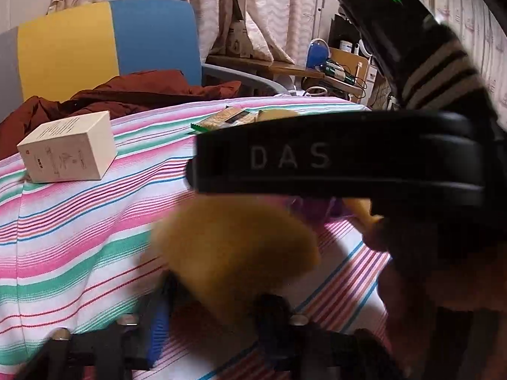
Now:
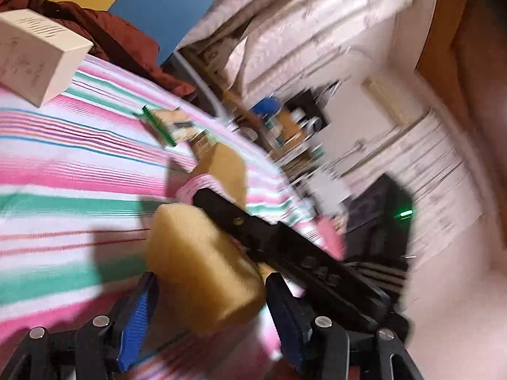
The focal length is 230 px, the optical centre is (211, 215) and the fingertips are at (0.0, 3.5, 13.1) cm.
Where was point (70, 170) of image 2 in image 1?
[145, 208]
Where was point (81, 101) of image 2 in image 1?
[136, 154]
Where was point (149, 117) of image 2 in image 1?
[201, 128]
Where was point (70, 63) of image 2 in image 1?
[100, 136]
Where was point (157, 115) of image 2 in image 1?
[206, 123]
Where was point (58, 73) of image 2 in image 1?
[94, 148]
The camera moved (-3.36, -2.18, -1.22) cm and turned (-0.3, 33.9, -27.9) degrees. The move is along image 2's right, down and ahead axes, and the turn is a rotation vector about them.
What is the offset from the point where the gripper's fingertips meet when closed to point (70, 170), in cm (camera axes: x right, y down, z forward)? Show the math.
In image 1: (145, 208)
Lens distortion: too large to triangulate
Depth ~ 13.0 cm
Right of the camera ~ -9.3 cm
Down from the camera ~ -2.9 cm
Offset = (right, down, depth) - fingertips = (-9.3, -2.9, 13.0) - (0.0, 3.5, 13.1) = (-9.3, -6.4, -0.1) cm
Is that point where the fingertips would close? no
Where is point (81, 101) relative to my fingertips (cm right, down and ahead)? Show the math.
In image 1: (136, 154)
Lens distortion: too large to triangulate
Depth ~ 17.3 cm
Right of the camera ~ -12.2 cm
Down from the camera ~ -10.7 cm
Offset = (right, down, depth) - fingertips = (-12.2, -10.7, 17.3) - (0.0, 3.5, 13.1) = (-12.2, -14.2, 4.2) cm
Is that point where the fingertips would close? no
